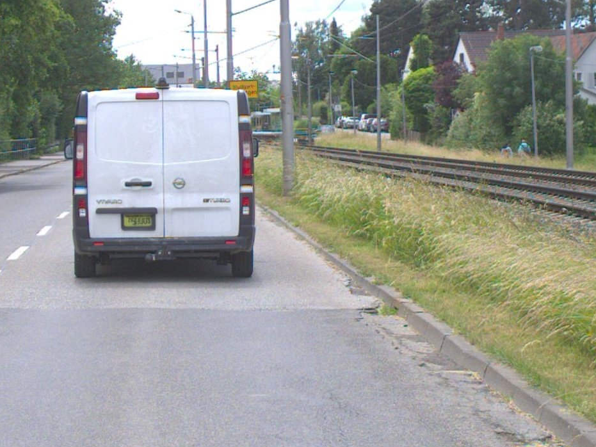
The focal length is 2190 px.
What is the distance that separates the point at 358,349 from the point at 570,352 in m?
2.31

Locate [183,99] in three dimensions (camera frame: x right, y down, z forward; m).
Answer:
(-1.11, -1.19, 21.25)

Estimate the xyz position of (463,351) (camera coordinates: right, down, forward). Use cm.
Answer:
(115, 88, 1528)

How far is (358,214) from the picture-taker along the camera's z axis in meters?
30.7

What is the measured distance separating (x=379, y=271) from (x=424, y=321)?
4.92m

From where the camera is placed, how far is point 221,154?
2124 cm

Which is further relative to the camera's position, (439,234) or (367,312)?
(439,234)

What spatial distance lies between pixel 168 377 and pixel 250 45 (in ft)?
199

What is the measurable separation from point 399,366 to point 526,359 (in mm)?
1229

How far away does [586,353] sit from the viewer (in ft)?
44.9

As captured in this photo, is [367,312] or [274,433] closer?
[274,433]

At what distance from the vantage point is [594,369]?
42.5ft

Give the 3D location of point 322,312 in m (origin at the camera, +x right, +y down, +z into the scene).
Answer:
(0.21, 0.76, 18.96)

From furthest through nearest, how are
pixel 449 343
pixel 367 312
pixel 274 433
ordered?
pixel 367 312
pixel 449 343
pixel 274 433

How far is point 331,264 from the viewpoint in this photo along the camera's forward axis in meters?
25.0

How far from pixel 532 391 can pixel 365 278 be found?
33.9 feet

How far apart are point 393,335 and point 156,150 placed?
17.3 ft

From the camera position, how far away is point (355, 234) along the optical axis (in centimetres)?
2904

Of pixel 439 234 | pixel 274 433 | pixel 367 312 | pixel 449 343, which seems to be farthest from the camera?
pixel 439 234

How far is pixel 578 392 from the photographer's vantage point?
11877mm

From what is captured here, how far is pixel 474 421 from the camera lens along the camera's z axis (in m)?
11.8

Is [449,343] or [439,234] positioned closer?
[449,343]

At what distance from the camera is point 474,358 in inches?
588
